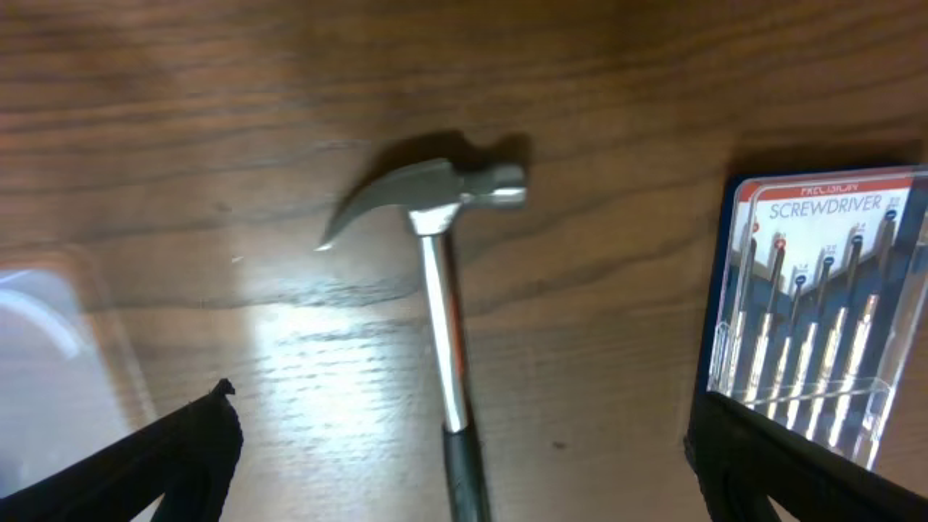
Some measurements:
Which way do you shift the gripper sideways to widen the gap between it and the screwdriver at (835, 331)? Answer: Left
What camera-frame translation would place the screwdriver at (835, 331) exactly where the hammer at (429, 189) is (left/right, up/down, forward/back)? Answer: Left 0.155 m; up 0.049 m; back 0.037 m
